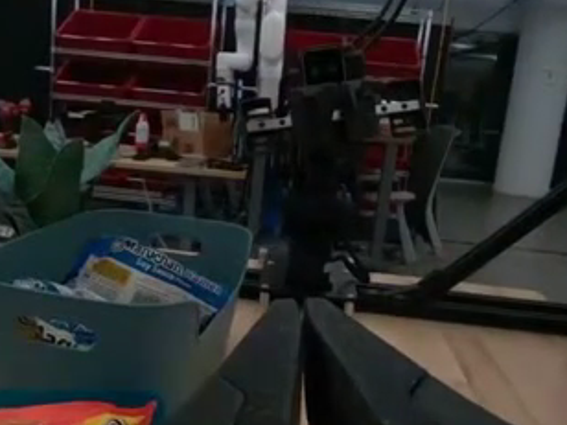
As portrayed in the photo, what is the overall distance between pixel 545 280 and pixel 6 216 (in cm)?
326.2

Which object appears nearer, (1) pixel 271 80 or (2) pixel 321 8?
(1) pixel 271 80

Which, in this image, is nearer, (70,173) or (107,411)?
(107,411)

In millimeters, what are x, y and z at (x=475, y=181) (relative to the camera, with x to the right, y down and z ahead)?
(1560, -253, 4951)

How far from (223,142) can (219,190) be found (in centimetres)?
27.3

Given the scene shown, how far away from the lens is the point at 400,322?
731 millimetres

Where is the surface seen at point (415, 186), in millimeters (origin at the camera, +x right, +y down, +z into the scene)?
(645, -126, 2991)

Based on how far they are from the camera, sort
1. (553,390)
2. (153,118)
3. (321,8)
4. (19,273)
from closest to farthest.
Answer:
(19,273)
(553,390)
(153,118)
(321,8)

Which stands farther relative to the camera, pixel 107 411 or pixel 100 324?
pixel 100 324

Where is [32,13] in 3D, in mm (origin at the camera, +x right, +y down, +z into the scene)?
(-1532, -1210, 3565)

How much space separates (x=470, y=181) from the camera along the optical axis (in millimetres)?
4992

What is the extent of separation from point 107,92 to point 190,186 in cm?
88.2

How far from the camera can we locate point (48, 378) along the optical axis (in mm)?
404

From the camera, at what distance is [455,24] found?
4726 mm

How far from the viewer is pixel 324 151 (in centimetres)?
66.6

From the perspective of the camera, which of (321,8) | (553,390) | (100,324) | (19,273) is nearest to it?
(100,324)

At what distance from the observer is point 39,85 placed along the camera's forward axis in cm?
356.4

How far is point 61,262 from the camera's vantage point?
0.568m

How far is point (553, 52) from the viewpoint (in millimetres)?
4669

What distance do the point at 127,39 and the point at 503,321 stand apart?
318.2 centimetres

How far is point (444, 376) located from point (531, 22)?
15.537 feet

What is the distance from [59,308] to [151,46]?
130.96 inches

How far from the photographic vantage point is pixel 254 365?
0.251 feet
